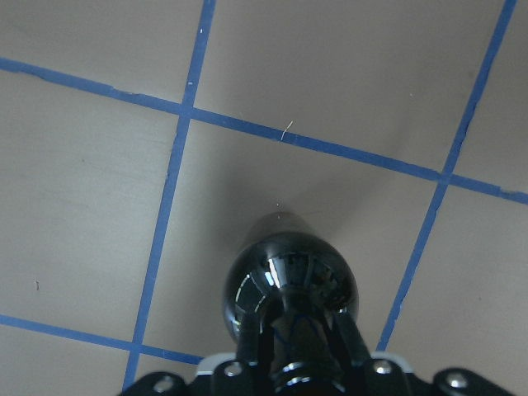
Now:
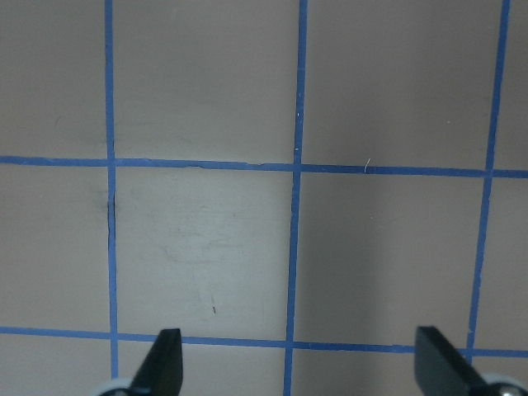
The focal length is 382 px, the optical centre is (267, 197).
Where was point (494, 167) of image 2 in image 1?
[454, 172]
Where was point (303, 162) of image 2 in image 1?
[196, 104]
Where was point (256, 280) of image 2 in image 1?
[102, 256]
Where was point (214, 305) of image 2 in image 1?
[37, 279]
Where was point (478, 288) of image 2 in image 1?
[393, 321]
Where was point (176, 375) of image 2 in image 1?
on the gripper
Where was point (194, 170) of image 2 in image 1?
[29, 79]
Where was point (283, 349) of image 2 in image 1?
[126, 352]
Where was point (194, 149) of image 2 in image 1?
[33, 47]
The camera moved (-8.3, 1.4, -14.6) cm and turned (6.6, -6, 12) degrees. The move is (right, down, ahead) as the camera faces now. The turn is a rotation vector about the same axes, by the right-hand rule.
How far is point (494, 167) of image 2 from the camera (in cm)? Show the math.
Match in image 1: (454, 172)
Lens distortion: small
With the camera's turn undone = (454, 172) rotated by (-6.6, 6, -12) degrees = (499, 171)
Parallax in x = 499 - 494 = 5 px, too small to triangulate
Depth: about 47.7 cm
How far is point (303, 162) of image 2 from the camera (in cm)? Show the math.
Match in image 1: (196, 104)
Lens distortion: small
With the camera's turn undone = (196, 104) rotated by (-6.6, 6, -12) degrees = (225, 162)
Parallax in x = 225 - 303 = -78 px
Pixels from centre = 225 - 267 = -42 px
Depth = (focal length * move right - pixels from centre * move ahead) / parallax = (382 * (-8.3) - (-42) * (-14.6)) / (-78) = (-3170.6 - 613.2) / (-78) = -3783.8 / (-78) = 48.5 cm
